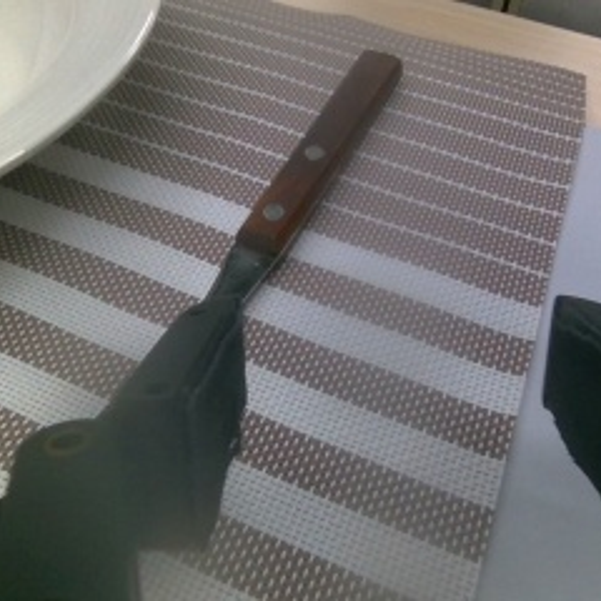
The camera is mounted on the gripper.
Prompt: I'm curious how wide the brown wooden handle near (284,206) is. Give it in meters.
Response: Close to 0.014 meters.

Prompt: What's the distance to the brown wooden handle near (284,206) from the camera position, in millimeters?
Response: 152 millimeters or so.

